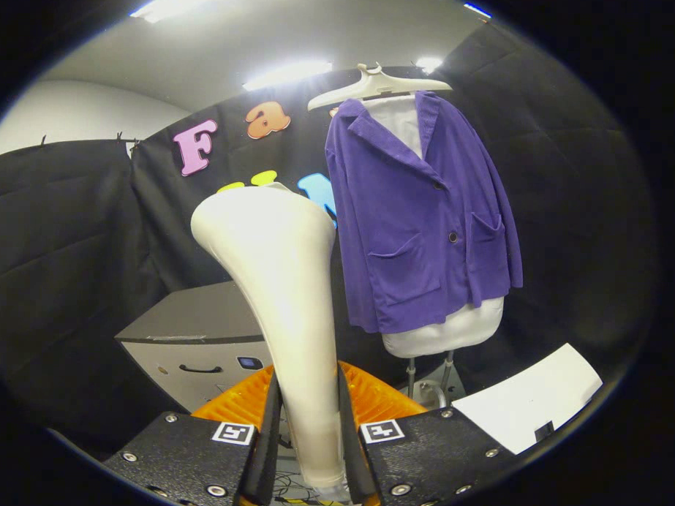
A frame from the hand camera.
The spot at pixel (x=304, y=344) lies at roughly 0.110 meters from the camera.
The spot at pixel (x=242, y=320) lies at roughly 0.394 meters from the camera.
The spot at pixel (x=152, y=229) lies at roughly 0.969 meters from the camera.
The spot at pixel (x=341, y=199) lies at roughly 0.533 meters from the camera.
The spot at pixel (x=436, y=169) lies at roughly 0.460 meters from the camera.
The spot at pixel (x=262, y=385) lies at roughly 0.103 meters from the camera.
